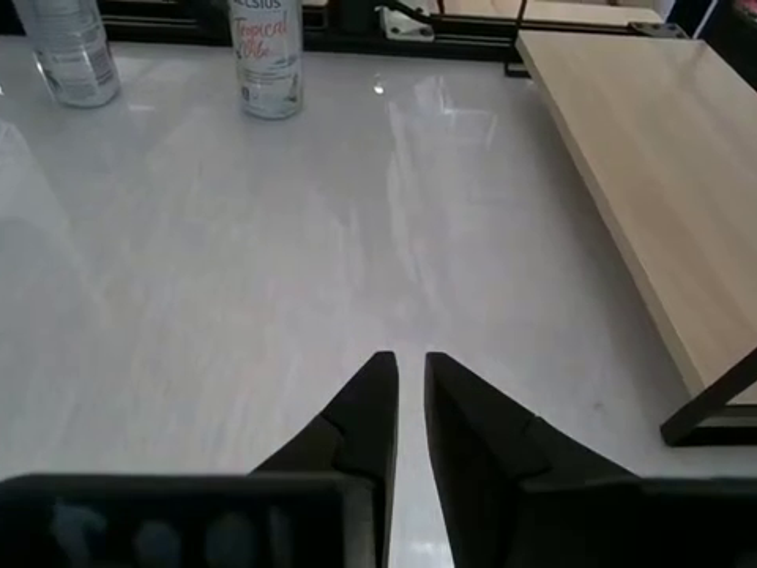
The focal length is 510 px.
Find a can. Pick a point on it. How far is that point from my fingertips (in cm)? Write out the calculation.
Where the fingertips would meet: pixel (415, 374), depth ~ 10.9 cm
Can: pixel (272, 52), depth ~ 39.9 cm
Forward = object depth - fingertip depth = 39.9 - 10.9 = 29.0 cm
Right of the fingertips ~ -8.4 cm
Down from the fingertips ~ -20.2 cm
Total distance = sqrt(forward**2 + right**2 + down**2) = sqrt(29.0**2 + (-8.4)**2 + (-20.2)**2) = 36.3 cm
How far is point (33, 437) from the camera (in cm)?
25.3
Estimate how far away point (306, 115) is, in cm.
45.5
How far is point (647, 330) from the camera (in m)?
0.327
